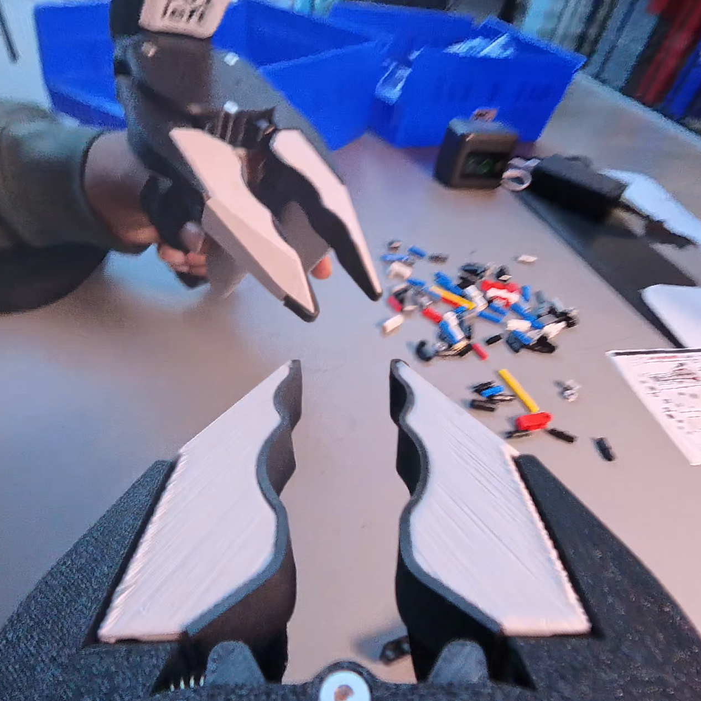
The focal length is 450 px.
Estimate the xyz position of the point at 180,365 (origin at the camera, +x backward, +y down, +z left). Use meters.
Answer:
(-0.281, 0.013, 0.107)

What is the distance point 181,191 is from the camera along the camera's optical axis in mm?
204

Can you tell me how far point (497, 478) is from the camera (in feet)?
0.283

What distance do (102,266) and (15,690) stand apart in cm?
34.1

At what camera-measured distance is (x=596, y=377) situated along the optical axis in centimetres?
33.4

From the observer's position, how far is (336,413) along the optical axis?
271mm

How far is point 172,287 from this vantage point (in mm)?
337

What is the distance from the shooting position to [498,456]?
0.093 metres

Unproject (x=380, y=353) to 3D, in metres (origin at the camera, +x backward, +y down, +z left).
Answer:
(-0.317, 0.006, -0.022)

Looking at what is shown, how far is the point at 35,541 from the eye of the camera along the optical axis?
0.188m

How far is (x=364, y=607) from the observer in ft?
0.610

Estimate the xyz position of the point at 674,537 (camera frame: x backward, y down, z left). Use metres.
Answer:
(-0.237, 0.107, -0.182)

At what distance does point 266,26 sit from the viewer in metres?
0.617
